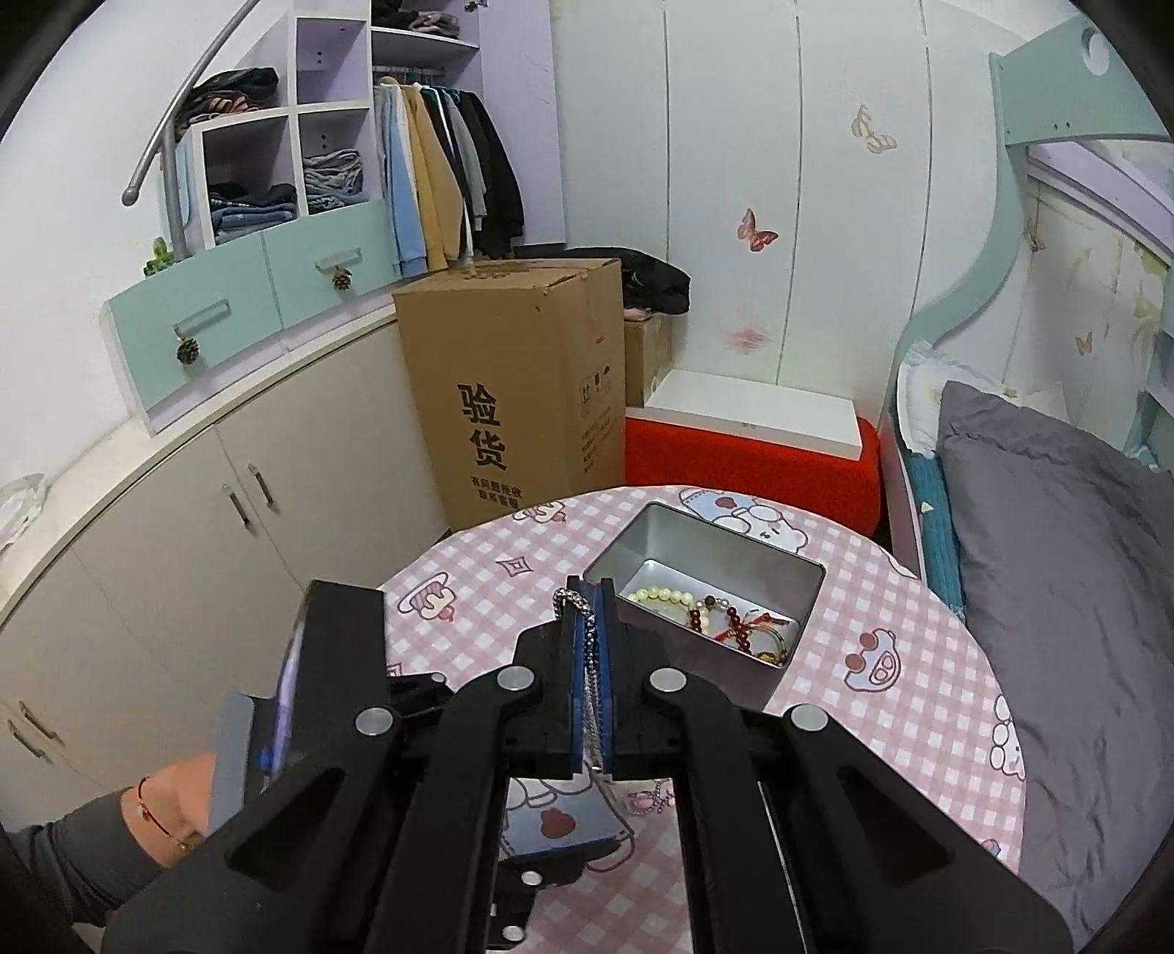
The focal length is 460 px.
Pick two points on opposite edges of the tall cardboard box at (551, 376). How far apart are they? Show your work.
Real size ≈ 54.1 cm
Edge pixels: (415, 408), (625, 359)
Apparent size = √((625 − 415)² + (408 − 359)²) = 216 px
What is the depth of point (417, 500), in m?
1.199
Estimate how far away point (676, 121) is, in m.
1.015
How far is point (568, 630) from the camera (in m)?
0.097
